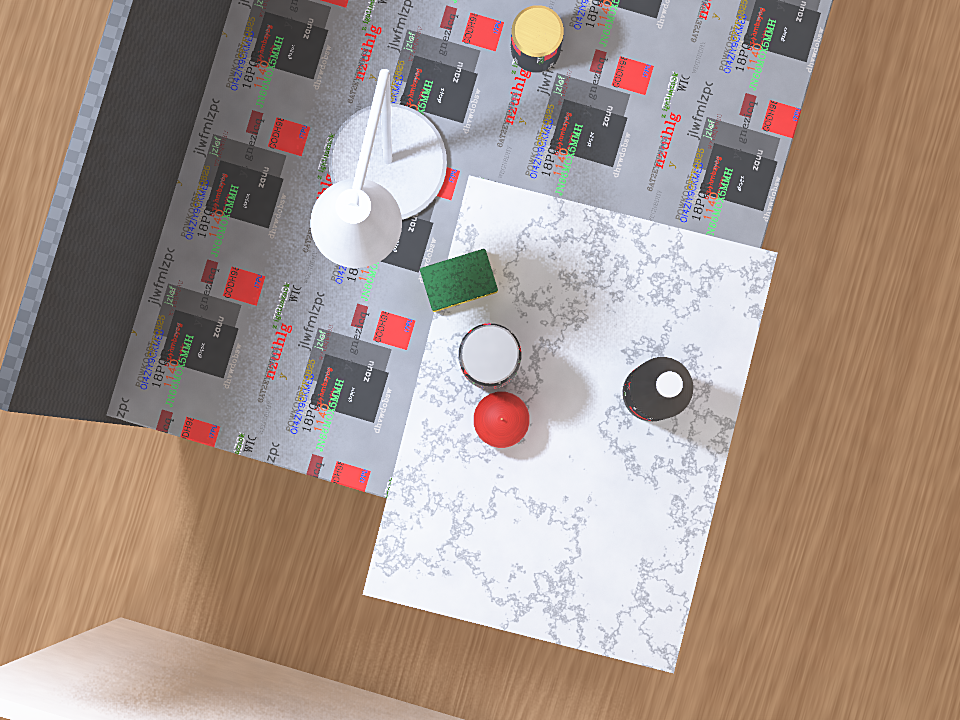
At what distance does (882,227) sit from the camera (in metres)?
3.813

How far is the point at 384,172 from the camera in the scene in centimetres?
295.8

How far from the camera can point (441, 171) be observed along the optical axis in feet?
9.702

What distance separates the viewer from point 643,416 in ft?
9.347

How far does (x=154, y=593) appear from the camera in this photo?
3788mm

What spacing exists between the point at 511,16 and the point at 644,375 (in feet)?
1.805

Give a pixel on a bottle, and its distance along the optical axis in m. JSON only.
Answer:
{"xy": [658, 389], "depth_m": 2.659}

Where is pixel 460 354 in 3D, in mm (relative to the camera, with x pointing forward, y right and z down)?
(2832, -24, -7)

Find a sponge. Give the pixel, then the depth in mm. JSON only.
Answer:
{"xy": [459, 280], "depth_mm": 2936}

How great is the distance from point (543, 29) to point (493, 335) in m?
0.395

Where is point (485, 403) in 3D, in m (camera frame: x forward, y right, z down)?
(2.904, 0.007, 0.056)

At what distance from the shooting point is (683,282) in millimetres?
2966

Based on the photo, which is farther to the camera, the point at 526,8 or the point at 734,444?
the point at 734,444

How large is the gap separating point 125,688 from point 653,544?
0.720m

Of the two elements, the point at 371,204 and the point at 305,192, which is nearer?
the point at 371,204

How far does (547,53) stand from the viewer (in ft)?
9.390

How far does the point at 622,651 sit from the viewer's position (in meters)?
2.944

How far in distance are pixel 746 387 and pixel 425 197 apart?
102.5 centimetres
